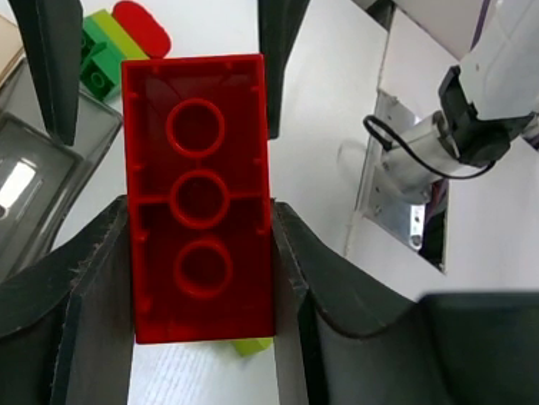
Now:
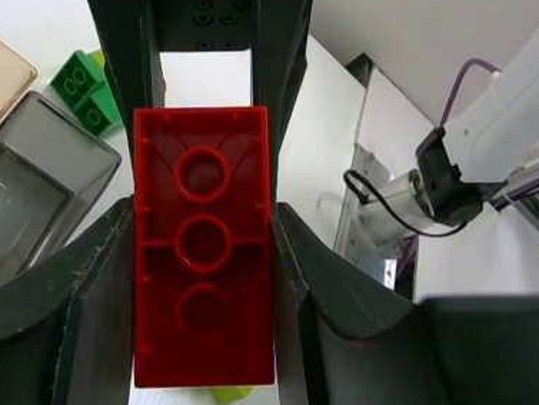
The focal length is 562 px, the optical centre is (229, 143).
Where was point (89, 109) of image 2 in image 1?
[92, 72]
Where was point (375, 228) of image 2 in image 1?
[400, 174]
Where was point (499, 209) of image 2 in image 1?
[537, 147]
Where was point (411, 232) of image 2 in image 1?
[437, 176]
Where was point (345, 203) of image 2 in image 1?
[368, 151]
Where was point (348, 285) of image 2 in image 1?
on the gripper
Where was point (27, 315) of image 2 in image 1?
on the gripper
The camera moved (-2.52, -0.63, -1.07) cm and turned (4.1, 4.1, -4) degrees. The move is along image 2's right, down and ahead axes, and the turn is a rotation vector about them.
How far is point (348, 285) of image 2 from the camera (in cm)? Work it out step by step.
Same point in image 1: it moves with the camera, so can't triangulate
Depth by eye ~ 8.7 cm
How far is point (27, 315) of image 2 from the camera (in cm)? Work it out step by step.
Same point in image 1: it moves with the camera, so can't triangulate
Depth by eye ~ 7.5 cm
